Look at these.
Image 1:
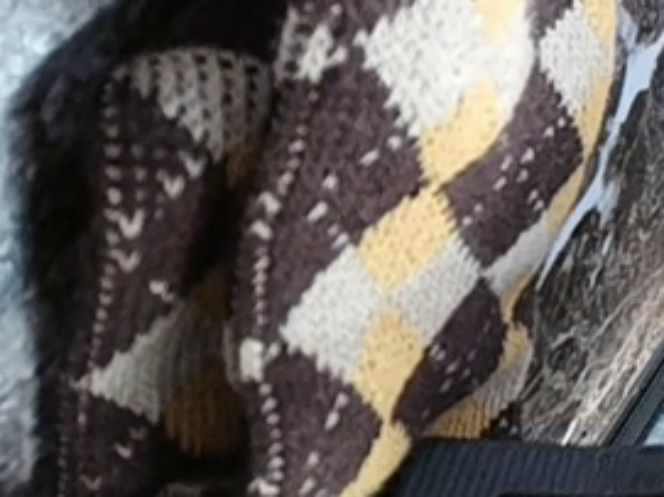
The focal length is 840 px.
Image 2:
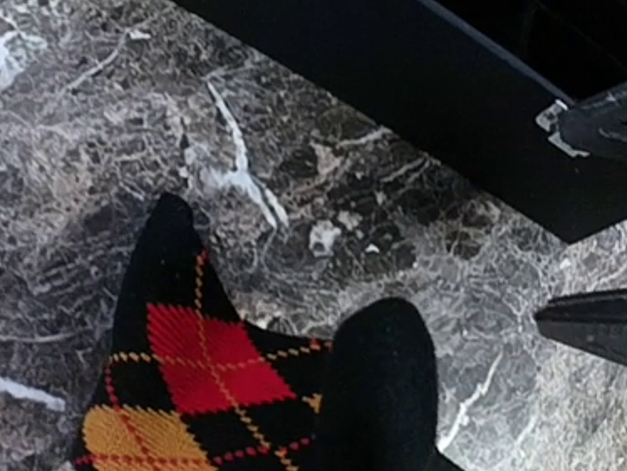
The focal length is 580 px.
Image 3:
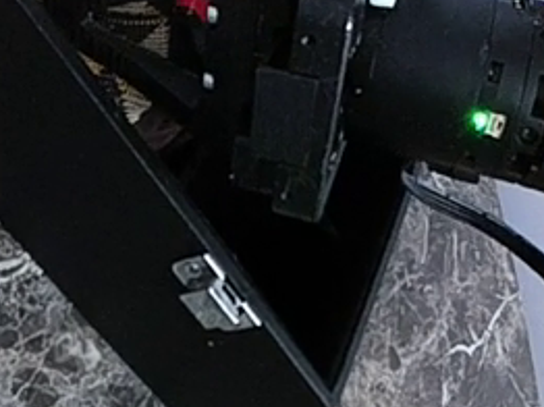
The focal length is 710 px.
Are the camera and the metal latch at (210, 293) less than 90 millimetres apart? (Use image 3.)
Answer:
No
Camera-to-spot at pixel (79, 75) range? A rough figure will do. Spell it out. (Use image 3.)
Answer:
One hundred eighty-four millimetres
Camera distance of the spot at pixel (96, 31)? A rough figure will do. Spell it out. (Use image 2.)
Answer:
Two hundred thirty-three millimetres
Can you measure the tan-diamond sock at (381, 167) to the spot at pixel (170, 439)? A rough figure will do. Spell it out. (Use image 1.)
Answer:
Thirty-four millimetres
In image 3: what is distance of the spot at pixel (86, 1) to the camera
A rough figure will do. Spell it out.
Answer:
Two hundred ten millimetres
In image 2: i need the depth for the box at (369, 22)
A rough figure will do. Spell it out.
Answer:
Two hundred eighteen millimetres
